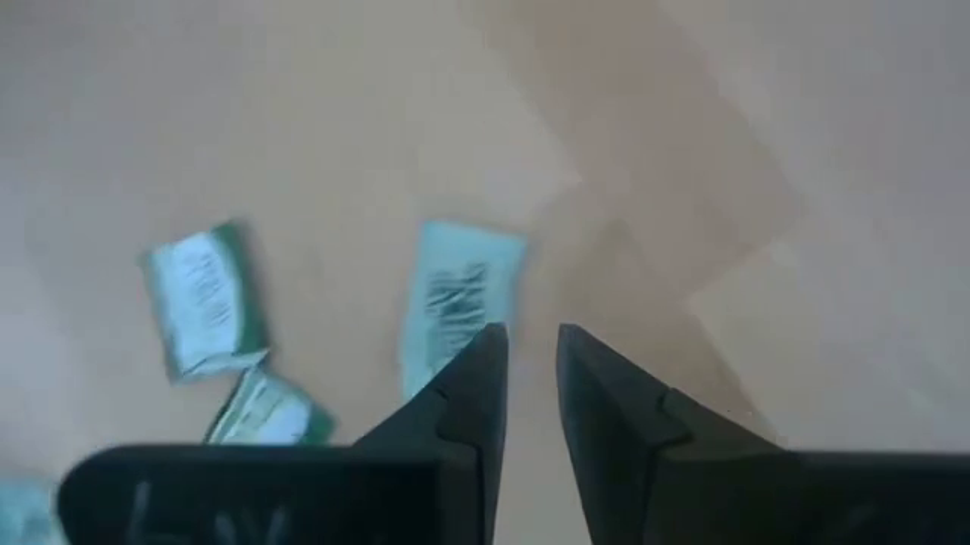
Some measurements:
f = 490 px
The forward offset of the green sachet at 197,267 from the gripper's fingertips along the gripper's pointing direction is 6.9 cm.
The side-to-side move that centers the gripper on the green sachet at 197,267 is 11.4 cm to the left.
